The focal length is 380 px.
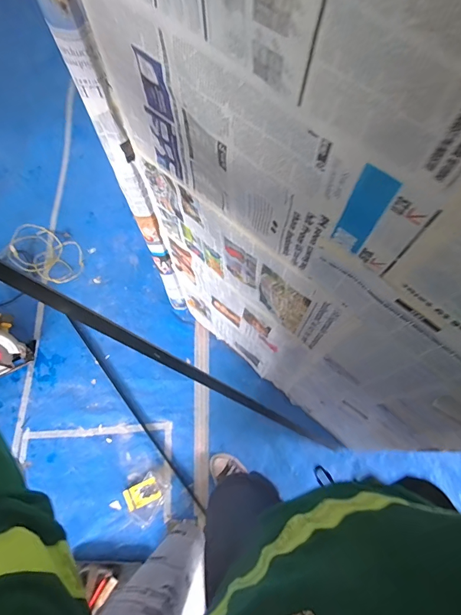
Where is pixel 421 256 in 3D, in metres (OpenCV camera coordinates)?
(0.199, -0.053, 0.396)

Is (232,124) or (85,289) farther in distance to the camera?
(85,289)

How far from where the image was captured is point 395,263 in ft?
1.422

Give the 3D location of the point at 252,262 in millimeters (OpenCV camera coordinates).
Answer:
(41, -84, 714)

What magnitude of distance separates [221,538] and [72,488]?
0.848m

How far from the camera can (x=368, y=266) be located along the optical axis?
18.42 inches

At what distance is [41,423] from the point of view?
1.430 metres

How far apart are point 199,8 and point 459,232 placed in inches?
12.38

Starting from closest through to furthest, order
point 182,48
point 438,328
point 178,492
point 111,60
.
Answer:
point 182,48, point 438,328, point 111,60, point 178,492

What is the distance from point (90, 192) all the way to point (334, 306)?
151.6cm

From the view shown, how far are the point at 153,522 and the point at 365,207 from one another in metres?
1.295

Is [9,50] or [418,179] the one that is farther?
[9,50]

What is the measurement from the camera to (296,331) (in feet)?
2.670

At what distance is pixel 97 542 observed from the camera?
127.2 cm

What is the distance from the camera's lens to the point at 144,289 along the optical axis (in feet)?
5.303

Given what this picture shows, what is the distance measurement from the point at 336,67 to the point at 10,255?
5.432 ft

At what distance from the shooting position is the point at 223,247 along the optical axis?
753 millimetres

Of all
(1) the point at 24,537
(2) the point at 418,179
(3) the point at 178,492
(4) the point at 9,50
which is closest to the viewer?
(1) the point at 24,537

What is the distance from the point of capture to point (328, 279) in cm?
56.0

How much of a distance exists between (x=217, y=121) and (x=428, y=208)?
0.863 feet

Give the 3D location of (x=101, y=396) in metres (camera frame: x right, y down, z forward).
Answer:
(-0.491, 0.337, 1.465)

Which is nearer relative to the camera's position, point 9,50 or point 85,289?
point 85,289

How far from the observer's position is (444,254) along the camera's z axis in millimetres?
370
